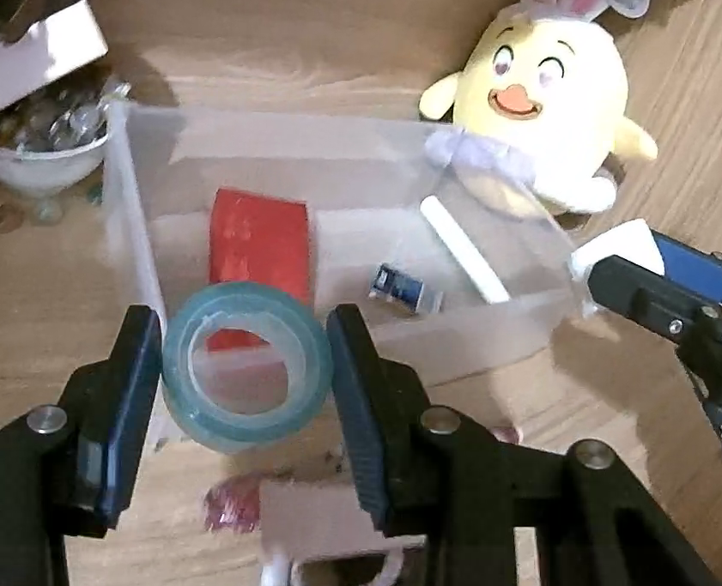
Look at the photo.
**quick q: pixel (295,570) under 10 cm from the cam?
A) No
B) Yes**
A)

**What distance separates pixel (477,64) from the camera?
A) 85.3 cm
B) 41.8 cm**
B)

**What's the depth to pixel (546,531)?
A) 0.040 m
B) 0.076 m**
B)

